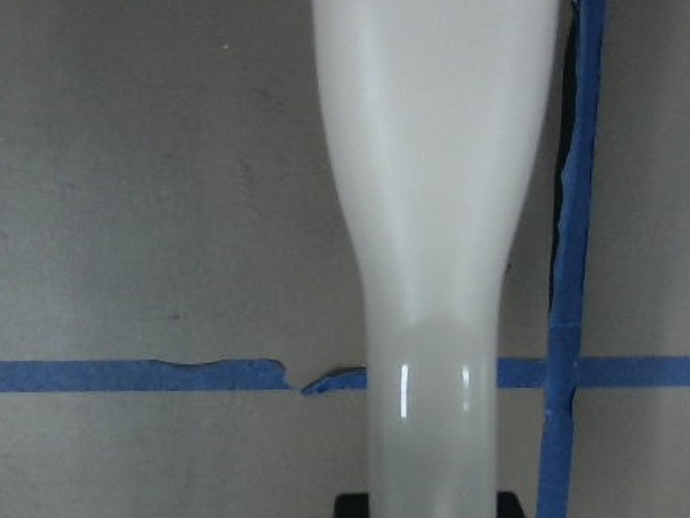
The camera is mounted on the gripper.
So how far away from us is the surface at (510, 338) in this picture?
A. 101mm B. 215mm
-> B
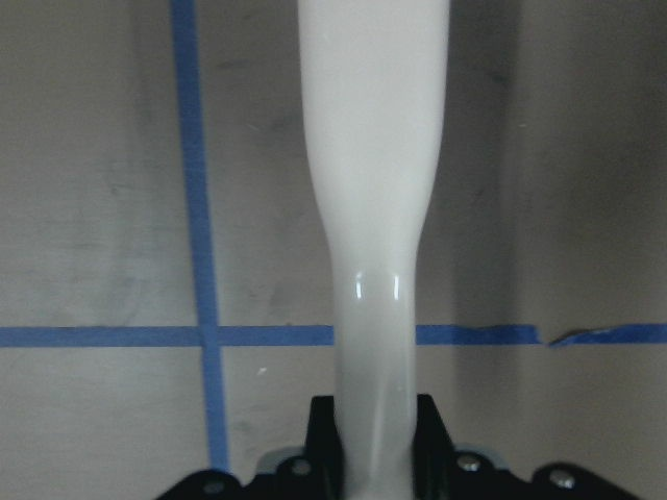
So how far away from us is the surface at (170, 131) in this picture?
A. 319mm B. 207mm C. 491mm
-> B
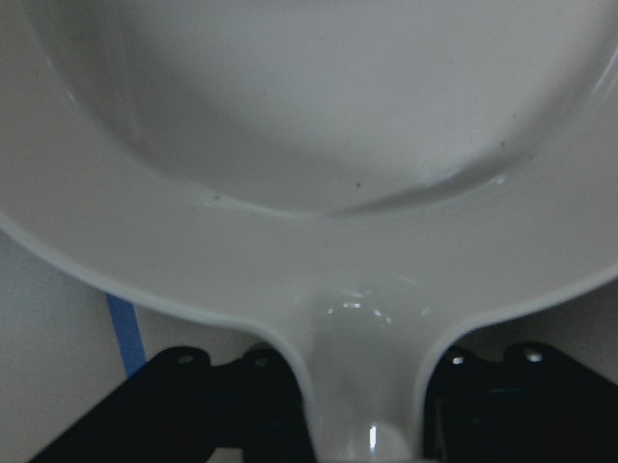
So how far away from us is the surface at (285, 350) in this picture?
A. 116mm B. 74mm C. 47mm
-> A
